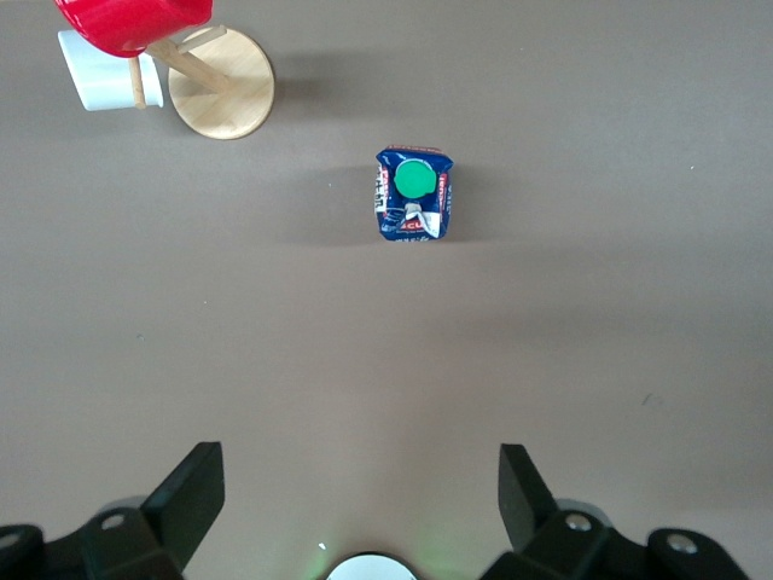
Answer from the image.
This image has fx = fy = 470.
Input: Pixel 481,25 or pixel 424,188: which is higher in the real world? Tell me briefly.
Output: Pixel 424,188 is higher.
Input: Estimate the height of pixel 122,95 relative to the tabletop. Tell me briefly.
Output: It's 186 mm up.
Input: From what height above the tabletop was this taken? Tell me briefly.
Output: The camera is at 601 mm.
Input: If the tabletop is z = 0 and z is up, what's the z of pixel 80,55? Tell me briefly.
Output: It's 189 mm up.
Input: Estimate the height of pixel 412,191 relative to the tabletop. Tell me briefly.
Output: Its height is 189 mm.
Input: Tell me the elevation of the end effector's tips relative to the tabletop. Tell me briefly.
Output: The drop is 454 mm.
